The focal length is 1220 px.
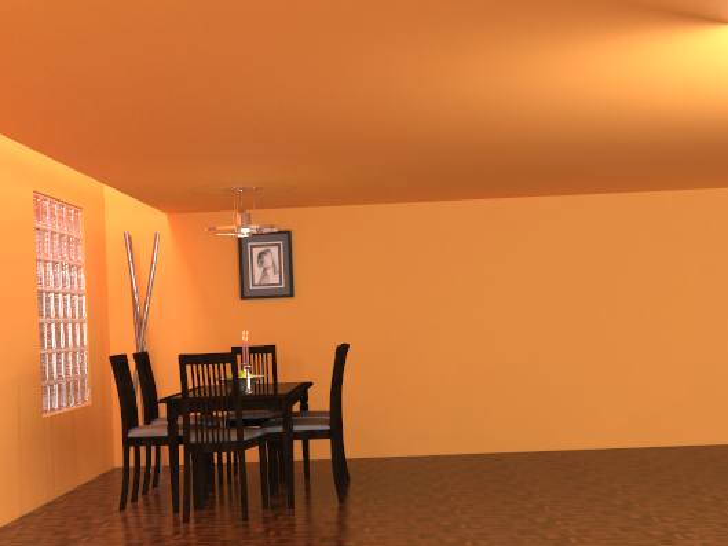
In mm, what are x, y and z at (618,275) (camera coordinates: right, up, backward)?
(1710, -21, -8238)

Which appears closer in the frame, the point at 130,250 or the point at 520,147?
the point at 520,147

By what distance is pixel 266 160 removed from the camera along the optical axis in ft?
19.3

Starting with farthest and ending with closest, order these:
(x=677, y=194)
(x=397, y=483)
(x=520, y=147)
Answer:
1. (x=677, y=194)
2. (x=397, y=483)
3. (x=520, y=147)

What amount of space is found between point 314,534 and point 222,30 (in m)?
2.66

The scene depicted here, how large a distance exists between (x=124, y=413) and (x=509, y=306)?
302 cm

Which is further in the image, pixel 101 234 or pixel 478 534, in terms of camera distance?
pixel 101 234

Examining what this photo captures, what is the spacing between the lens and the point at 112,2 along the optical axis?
9.76 ft

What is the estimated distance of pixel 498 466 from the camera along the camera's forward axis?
24.4 ft

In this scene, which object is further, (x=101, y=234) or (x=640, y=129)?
(x=101, y=234)

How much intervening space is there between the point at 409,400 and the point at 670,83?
13.9 feet

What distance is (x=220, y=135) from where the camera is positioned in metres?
5.07

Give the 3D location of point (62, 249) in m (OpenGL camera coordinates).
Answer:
(-1.80, 0.14, -7.26)

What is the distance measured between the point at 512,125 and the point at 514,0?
205 centimetres

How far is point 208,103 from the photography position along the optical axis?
14.3 ft

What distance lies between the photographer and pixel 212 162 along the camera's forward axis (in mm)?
5896

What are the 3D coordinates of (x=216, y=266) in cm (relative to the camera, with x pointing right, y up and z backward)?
(-100, 5, -830)

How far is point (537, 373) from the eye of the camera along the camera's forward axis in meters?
8.22

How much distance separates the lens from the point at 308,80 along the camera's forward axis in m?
4.03

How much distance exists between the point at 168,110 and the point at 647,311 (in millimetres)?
4664

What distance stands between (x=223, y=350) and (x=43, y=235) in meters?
1.80

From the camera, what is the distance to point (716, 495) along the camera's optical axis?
593 centimetres

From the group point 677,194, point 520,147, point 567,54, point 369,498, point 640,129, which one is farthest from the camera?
point 677,194
